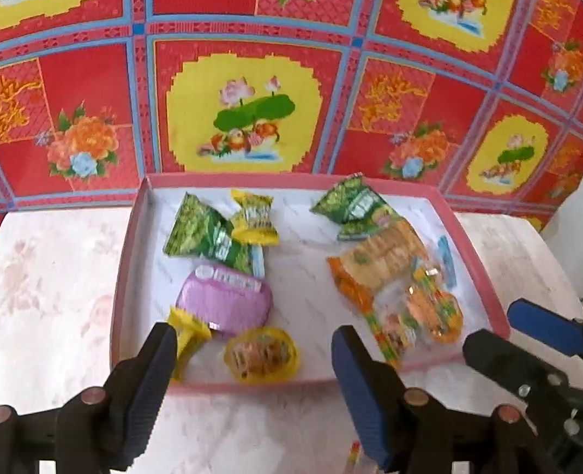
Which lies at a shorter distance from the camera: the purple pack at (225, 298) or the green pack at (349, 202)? the purple pack
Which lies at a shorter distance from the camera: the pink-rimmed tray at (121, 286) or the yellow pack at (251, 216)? the pink-rimmed tray
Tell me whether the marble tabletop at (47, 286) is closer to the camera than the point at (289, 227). yep
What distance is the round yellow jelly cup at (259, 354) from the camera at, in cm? 19 centimetres
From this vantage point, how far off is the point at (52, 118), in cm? 19 centimetres
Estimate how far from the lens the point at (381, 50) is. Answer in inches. 8 inches
